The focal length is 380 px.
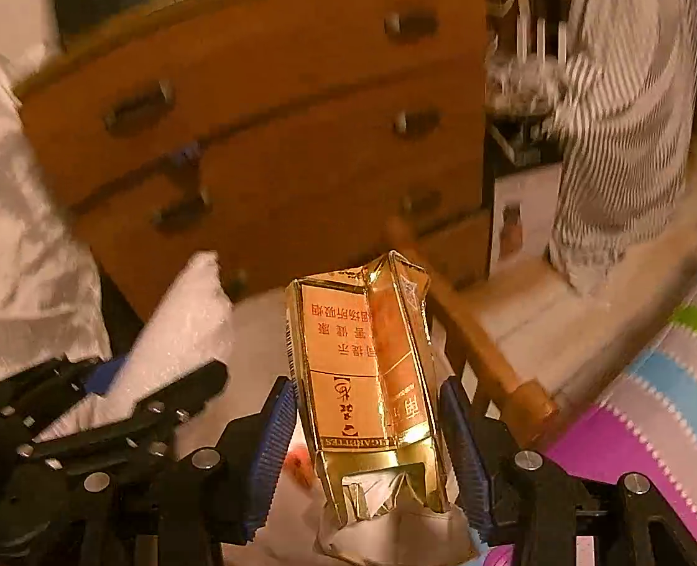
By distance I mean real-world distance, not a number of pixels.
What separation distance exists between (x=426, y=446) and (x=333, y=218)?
53.4 centimetres

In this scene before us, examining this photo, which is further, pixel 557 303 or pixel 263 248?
pixel 557 303

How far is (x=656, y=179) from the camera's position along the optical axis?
0.80m

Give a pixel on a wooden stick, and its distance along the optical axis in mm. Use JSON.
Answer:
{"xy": [467, 324], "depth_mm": 285}

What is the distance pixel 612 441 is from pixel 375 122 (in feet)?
1.64

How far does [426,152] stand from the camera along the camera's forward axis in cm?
60.5

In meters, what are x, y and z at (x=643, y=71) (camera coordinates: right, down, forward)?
(0.733, -0.545, 0.645)

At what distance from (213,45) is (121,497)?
44.9 cm

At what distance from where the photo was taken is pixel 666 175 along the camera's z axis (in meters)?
0.81

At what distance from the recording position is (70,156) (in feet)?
1.17

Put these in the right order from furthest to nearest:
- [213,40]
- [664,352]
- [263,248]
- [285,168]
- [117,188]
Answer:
1. [263,248]
2. [285,168]
3. [117,188]
4. [213,40]
5. [664,352]

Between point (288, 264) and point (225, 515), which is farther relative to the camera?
point (288, 264)

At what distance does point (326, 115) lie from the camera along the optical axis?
1.620ft

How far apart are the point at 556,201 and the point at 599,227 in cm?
19.1

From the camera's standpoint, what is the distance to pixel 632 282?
2.691ft

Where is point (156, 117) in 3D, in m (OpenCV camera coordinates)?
(-0.230, -0.196, 0.387)

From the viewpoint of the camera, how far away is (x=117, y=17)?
28.7cm

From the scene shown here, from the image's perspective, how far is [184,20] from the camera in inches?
12.82
